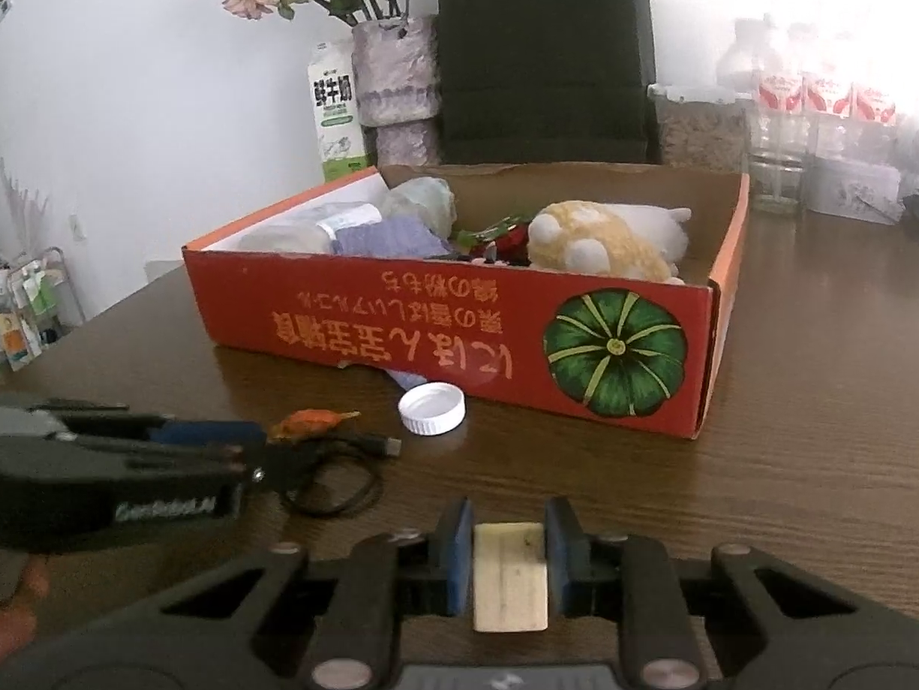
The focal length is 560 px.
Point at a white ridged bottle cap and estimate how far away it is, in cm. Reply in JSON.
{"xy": [433, 407], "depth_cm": 25.7}
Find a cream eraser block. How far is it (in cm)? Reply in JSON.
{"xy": [509, 552], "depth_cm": 13.0}
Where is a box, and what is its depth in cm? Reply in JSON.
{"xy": [497, 332], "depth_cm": 24.5}
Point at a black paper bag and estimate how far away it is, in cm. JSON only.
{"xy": [546, 24], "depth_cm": 55.4}
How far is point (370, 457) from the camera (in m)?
0.244
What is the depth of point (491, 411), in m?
0.265
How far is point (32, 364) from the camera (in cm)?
38.9
